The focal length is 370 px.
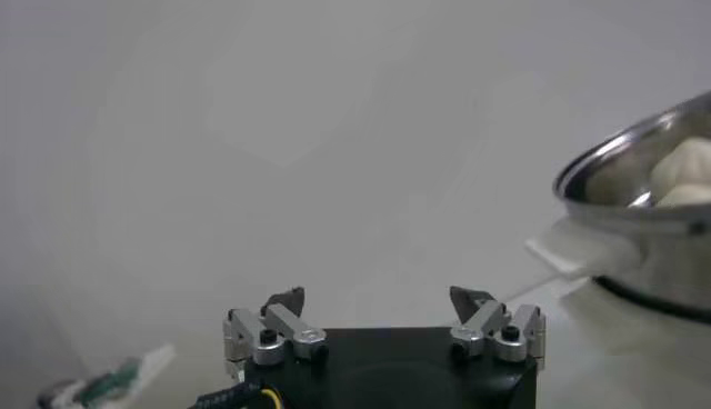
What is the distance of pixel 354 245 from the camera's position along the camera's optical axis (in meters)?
0.604

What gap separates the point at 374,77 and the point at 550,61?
0.906 ft

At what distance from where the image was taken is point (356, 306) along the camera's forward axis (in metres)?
0.616

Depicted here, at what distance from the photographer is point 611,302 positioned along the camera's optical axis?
261 mm

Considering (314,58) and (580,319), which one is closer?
(580,319)

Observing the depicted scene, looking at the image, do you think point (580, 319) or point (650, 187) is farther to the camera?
point (650, 187)

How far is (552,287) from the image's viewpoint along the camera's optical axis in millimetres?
587

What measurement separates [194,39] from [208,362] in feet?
1.750

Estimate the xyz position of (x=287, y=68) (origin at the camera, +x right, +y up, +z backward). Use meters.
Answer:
(-0.112, 0.218, -0.569)

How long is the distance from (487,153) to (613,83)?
0.226 m

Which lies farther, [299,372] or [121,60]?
[121,60]

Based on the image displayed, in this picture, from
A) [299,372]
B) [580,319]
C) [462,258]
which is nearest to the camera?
[299,372]

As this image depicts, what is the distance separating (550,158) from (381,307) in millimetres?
368

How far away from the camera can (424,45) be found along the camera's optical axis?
56.4cm

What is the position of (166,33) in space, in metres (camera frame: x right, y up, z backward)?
(-0.300, 0.270, -0.562)

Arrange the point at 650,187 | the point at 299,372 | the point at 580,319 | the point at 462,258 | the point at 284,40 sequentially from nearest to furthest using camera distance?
the point at 299,372, the point at 580,319, the point at 650,187, the point at 284,40, the point at 462,258

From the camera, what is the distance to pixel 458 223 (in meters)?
0.599

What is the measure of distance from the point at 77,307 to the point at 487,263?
700 mm

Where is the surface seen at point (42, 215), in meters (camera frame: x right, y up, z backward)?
(-0.524, -0.012, -0.599)

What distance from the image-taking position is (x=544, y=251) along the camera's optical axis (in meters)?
0.271

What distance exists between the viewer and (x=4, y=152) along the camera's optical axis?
1.922ft

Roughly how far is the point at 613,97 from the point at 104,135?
2.681 feet

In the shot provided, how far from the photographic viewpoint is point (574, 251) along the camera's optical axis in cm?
24.5
